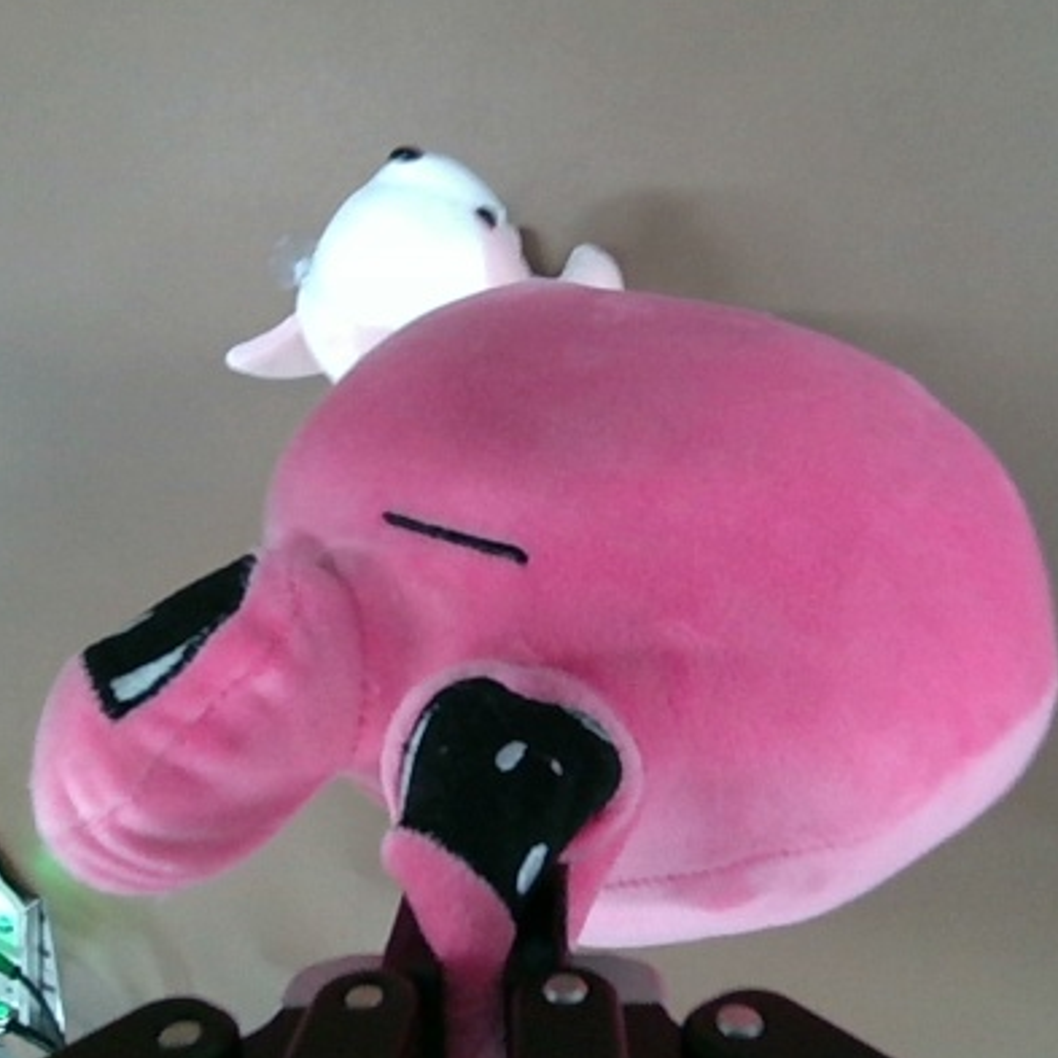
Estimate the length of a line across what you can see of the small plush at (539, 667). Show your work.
Physical size: about 11.4 cm
Edges: (298, 436), (801, 918)
Size in pixels = sqrt((801 - 298)^2 + (918 - 436)^2) = 697 px
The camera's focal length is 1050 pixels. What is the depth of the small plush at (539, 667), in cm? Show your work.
Distance = focal length * physical size / size in pixels = 1050 * 11.4 / 697 = 17.2 cm
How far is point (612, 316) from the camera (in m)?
0.187
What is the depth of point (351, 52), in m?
0.585
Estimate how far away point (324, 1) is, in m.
0.583
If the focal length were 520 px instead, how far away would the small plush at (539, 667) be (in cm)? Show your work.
Distance = focal length * physical size / size in pixels = 520 * 11.4 / 697 = 8.5 cm
